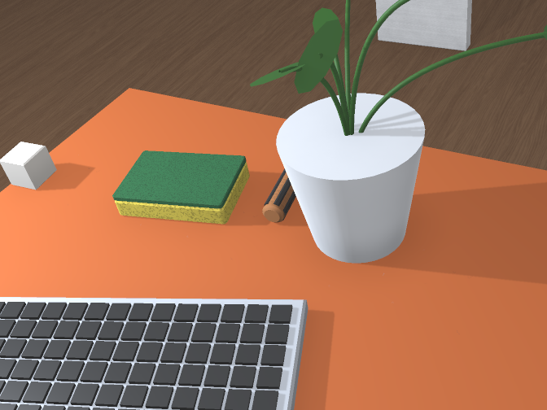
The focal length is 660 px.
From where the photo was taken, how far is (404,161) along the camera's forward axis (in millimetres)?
479

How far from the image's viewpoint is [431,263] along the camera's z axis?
541 mm

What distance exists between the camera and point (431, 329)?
492 millimetres

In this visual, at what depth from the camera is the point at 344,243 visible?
535mm

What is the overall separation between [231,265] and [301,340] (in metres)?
0.112

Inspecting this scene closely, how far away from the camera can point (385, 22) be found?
2730 mm

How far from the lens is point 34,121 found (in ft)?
8.998

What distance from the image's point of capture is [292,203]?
62.4cm

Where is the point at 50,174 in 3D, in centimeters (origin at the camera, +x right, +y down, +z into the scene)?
(-24.1, -3.3, 72.1)

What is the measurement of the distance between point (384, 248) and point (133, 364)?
0.718 ft

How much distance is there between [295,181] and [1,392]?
269mm

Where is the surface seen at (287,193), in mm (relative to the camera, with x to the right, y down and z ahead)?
(13, -11, 608)

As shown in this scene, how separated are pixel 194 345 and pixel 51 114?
2479mm

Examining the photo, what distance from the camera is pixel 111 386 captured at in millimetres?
478

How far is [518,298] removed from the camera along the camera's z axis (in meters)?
0.500

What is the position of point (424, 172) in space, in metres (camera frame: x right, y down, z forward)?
(0.144, -0.031, 0.628)

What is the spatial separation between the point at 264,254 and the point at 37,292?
203mm

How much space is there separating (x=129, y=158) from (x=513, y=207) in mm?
399
